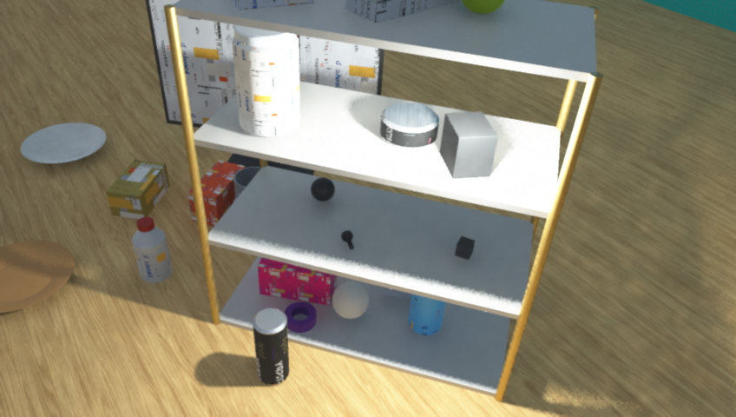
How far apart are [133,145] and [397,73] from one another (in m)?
0.879

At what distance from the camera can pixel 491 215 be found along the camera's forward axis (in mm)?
1057

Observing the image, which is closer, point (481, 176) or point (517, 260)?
point (481, 176)

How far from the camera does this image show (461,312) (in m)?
1.125

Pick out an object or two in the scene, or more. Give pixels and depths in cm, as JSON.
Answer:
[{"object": "ball", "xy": [350, 300], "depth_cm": 105.7}, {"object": "jar", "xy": [266, 81], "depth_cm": 80.7}, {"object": "can", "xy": [409, 125], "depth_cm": 84.5}]

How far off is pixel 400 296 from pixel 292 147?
1.397ft

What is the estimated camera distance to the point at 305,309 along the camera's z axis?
1.092 meters

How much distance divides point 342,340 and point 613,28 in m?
1.985

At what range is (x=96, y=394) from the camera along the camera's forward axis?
3.135 feet

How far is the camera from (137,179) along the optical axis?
4.328 feet

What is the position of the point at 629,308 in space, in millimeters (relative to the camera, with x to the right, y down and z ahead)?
(512, 196, 1169)

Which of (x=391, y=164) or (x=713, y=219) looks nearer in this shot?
(x=391, y=164)

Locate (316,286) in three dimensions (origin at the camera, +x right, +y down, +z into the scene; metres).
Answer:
(-0.095, 0.143, 1.096)

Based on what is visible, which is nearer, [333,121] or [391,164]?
[391,164]

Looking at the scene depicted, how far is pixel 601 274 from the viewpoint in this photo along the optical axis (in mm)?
1245

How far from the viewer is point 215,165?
1352 mm

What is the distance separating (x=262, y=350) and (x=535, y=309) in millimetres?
538

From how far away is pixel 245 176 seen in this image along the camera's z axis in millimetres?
1308
